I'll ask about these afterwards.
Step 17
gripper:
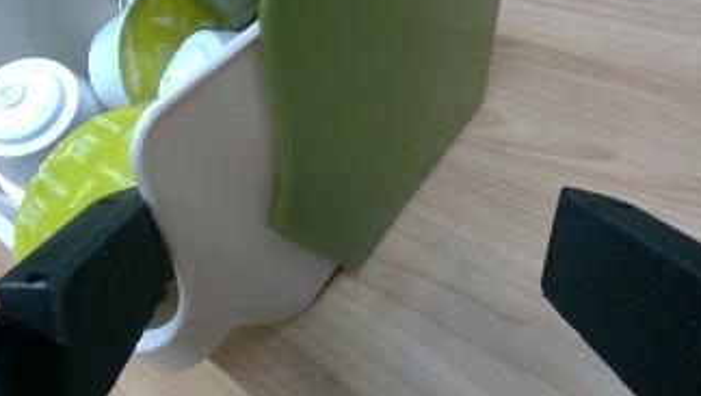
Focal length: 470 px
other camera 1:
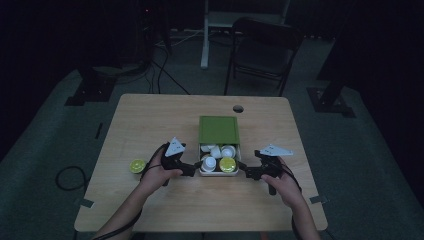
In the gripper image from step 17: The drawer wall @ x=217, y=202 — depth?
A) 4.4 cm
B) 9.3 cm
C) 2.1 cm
B
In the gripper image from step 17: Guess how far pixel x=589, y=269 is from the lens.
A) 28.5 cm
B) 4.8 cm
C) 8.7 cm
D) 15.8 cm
C
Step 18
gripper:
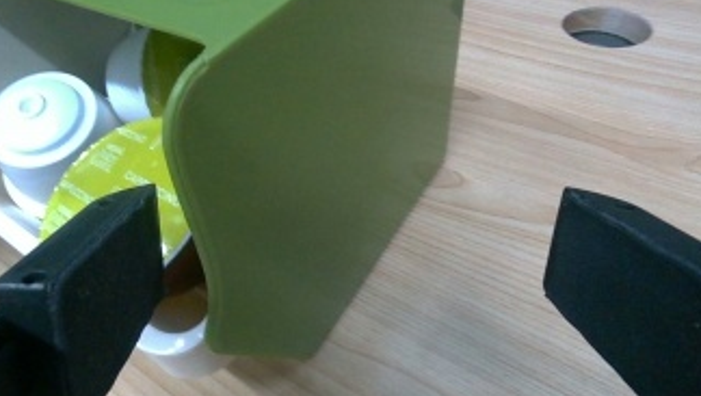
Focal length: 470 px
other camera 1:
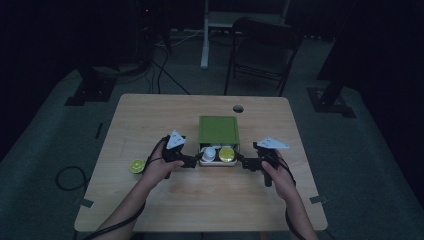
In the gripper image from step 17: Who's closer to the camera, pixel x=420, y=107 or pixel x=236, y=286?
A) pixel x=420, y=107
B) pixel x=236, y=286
B
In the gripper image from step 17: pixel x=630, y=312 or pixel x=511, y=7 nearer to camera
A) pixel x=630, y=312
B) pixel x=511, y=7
A
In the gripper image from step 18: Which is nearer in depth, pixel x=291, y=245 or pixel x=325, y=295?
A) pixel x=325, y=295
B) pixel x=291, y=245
B
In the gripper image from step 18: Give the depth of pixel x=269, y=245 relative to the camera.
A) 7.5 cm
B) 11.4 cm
B
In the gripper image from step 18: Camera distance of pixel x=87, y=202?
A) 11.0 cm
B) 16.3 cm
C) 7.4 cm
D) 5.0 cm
A
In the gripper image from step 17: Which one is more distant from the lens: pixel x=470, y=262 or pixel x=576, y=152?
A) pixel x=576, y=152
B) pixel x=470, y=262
A
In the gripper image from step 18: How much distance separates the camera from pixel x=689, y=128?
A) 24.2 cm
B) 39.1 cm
A
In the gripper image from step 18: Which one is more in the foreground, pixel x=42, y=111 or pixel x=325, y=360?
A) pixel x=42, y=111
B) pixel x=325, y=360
A
